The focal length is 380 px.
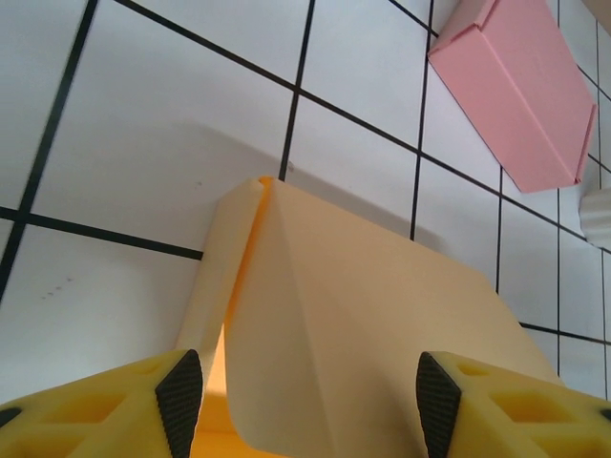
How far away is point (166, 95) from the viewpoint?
0.549ft

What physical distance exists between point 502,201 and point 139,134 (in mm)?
277

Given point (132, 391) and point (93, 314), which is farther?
point (93, 314)

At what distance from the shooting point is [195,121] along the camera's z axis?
173mm

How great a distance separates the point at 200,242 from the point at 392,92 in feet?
0.540

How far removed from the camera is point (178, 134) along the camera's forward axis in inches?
6.63

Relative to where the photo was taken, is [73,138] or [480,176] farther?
[480,176]

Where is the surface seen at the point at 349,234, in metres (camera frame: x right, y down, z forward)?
(0.020, 0.001, 0.162)

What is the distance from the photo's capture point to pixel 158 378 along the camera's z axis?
0.076 m

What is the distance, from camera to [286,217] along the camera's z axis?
5.59 inches

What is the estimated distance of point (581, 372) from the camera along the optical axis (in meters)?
0.352

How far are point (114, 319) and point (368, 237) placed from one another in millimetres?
110

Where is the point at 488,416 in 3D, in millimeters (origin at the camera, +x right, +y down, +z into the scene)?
(30, 31, 62)

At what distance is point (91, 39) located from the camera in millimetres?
153

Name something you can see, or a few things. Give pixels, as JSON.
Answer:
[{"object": "orange paper box", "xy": [363, 315]}]

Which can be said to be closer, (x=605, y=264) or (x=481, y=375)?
(x=481, y=375)

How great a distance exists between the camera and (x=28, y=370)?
130 millimetres

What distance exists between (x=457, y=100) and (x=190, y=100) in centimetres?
20.7
